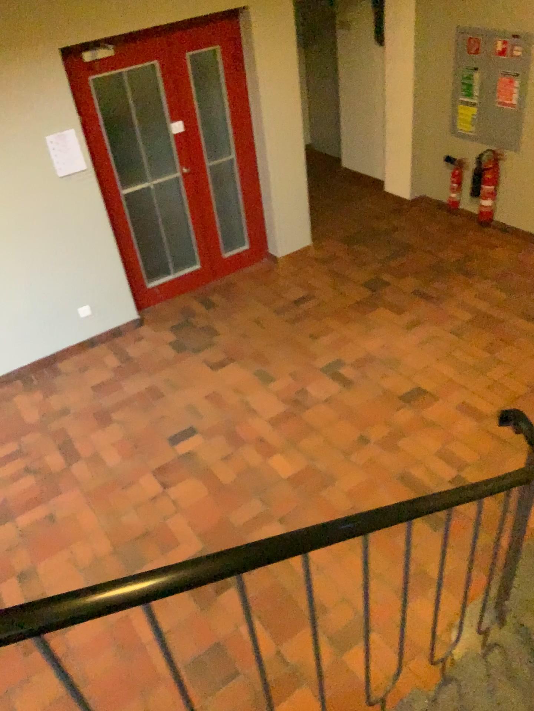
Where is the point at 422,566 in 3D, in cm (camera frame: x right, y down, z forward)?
(79, 110, 299)

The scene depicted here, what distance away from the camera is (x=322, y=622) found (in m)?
2.86

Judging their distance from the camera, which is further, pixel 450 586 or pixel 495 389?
pixel 495 389

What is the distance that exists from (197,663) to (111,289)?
309 centimetres

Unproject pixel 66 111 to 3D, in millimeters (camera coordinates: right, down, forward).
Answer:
(-1366, -1628, 4082)

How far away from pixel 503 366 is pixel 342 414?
122 cm

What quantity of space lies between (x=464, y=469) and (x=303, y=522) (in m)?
1.00

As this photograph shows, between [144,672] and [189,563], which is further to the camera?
[144,672]

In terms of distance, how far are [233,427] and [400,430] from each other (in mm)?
1104

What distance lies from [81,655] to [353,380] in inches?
95.1

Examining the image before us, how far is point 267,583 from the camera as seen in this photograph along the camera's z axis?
3.06 m

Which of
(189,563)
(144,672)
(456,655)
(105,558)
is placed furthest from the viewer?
(105,558)

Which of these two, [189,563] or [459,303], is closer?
[189,563]

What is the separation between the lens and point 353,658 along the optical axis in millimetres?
2652

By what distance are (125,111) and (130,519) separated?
3096mm

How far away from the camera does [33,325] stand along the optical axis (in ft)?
15.3

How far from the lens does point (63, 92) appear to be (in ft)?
13.2

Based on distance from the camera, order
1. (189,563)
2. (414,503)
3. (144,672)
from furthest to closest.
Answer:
(144,672) > (414,503) > (189,563)

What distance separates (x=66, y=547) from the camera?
3.38m

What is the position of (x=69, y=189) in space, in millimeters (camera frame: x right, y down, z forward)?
(-1432, -1162, 4340)

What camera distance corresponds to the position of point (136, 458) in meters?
3.91

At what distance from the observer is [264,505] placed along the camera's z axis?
11.4ft

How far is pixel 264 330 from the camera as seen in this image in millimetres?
4934
